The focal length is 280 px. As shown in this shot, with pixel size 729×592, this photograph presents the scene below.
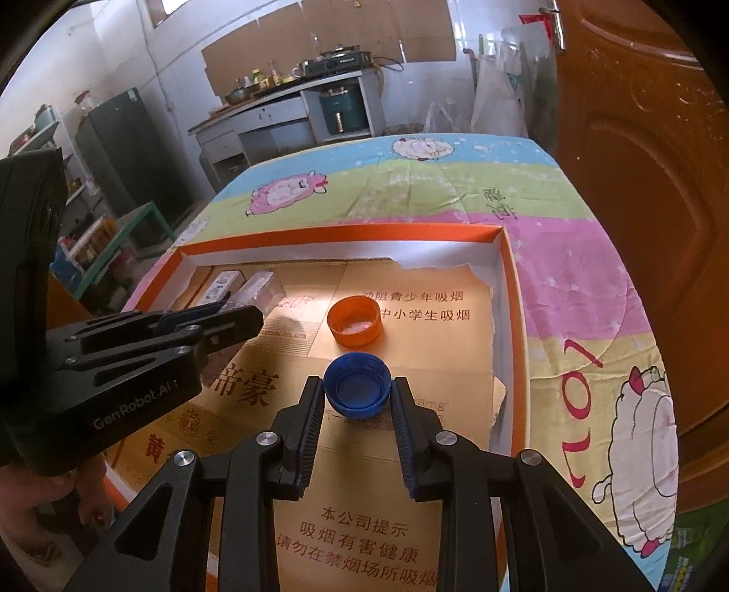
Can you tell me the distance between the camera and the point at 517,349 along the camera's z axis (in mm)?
113

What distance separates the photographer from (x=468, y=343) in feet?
0.47

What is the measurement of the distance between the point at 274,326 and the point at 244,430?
73 mm

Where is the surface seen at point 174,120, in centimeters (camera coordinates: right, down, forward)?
(-170.1, -175.6, 170.1)

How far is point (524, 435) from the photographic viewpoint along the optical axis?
85 mm

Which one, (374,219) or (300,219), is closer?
(374,219)

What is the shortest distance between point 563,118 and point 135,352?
3.178 ft

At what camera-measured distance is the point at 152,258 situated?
1671 millimetres

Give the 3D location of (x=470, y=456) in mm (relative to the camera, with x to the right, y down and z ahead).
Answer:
(30, 39, 64)

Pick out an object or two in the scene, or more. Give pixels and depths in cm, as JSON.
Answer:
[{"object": "orange cap", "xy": [354, 326], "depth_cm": 16.6}, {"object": "blue cap", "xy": [358, 387], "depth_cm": 12.8}]

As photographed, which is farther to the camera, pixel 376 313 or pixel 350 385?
pixel 376 313

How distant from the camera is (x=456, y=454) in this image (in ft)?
0.22

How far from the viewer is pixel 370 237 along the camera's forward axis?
18.9 cm

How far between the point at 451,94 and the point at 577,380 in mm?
1887

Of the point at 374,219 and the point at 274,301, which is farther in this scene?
the point at 374,219

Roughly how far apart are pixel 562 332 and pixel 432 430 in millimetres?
118

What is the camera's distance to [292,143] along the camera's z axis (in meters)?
1.65

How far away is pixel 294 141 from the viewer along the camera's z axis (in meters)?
1.63
